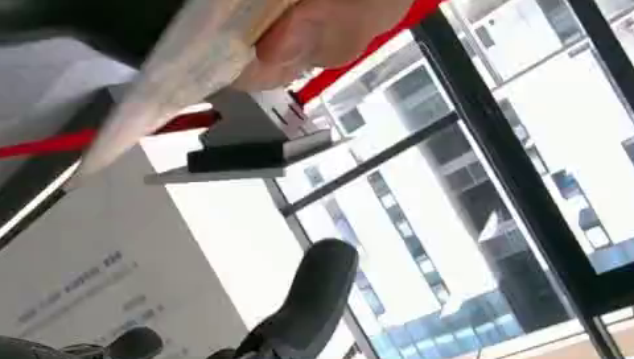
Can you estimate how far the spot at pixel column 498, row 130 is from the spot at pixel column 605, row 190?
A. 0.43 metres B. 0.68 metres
B. 0.68 metres
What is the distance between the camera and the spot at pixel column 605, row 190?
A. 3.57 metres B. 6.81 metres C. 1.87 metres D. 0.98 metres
A. 3.57 metres
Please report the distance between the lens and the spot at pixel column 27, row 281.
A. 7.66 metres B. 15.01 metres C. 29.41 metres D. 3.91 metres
D. 3.91 metres
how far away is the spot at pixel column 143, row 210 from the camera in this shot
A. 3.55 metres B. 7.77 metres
A. 3.55 metres
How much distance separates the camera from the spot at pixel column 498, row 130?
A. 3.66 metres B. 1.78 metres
A. 3.66 metres
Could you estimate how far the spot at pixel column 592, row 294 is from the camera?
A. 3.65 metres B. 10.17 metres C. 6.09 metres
A. 3.65 metres
